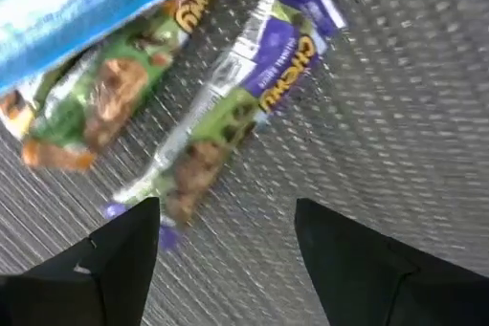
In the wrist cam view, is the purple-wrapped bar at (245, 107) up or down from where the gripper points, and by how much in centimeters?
Up by 3.2 centimeters.

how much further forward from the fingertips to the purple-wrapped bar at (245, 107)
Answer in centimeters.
2.5 centimeters.

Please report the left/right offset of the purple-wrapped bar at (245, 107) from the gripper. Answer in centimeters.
Right by 0.8 centimeters.

